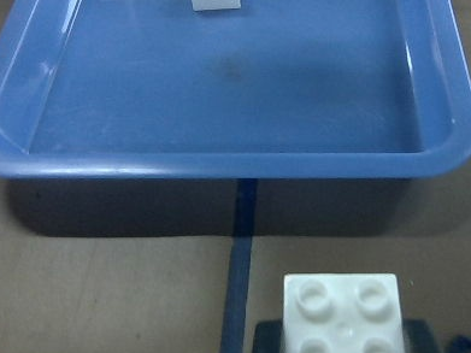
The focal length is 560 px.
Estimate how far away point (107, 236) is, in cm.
27.8
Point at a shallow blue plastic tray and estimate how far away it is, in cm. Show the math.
Location: (335, 76)
Opposite edges: (7, 21), (453, 21)
Apparent span = 453 - 7 = 446 px
Actual span ≈ 26.2 cm
Depth = focal length * actual span / apparent span = 560 * 26.2 / 446 = 32.9 cm
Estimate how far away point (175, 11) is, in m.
0.380
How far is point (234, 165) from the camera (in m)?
0.266
